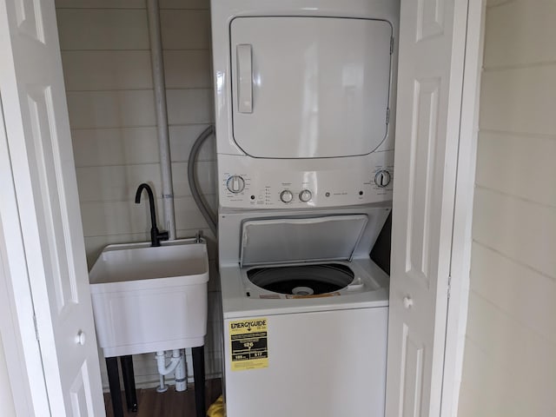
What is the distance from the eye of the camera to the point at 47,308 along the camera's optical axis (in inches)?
39.8

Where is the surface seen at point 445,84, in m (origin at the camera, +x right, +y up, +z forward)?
(0.42, 0.31, 1.18)

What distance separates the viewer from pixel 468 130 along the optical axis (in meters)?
1.17

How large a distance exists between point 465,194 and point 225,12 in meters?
0.96

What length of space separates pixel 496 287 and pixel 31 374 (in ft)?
3.65

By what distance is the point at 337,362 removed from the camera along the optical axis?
1.74 metres

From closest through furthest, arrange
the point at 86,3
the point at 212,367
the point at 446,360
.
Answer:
the point at 446,360 < the point at 86,3 < the point at 212,367

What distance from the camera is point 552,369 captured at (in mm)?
1025

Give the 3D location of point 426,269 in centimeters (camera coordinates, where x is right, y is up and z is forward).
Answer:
(43, -18, 135)

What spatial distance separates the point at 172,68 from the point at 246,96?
0.76m

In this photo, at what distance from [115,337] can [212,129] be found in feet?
3.32

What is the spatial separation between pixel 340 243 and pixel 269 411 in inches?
28.8

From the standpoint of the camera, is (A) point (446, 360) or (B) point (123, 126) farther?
(B) point (123, 126)

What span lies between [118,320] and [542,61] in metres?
1.68

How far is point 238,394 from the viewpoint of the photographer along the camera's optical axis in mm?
1688

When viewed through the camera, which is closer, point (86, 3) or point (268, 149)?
point (268, 149)

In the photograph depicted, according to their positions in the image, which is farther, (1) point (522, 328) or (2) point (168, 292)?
(2) point (168, 292)

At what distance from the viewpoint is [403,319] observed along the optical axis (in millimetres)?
1568

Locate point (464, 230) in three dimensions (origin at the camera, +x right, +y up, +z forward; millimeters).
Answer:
(492, -58, 1234)

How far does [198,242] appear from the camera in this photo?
231cm

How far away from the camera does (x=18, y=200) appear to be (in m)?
0.96

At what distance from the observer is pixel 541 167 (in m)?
1.02

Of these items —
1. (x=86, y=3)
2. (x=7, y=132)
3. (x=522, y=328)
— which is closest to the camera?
(x=7, y=132)
